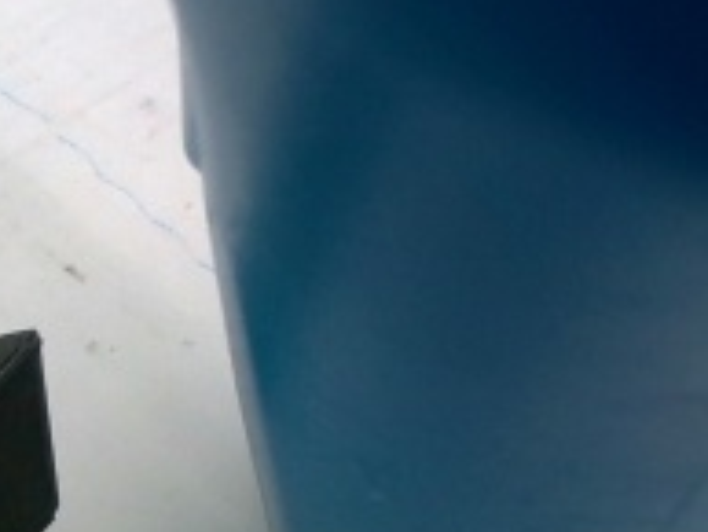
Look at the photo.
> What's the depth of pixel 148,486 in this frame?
6.6 inches
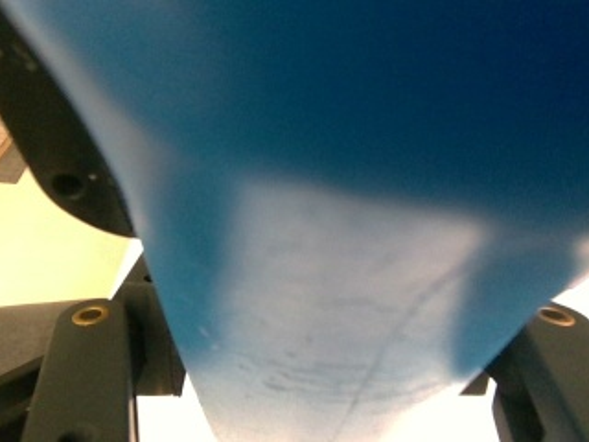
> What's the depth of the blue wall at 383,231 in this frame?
1.8 inches
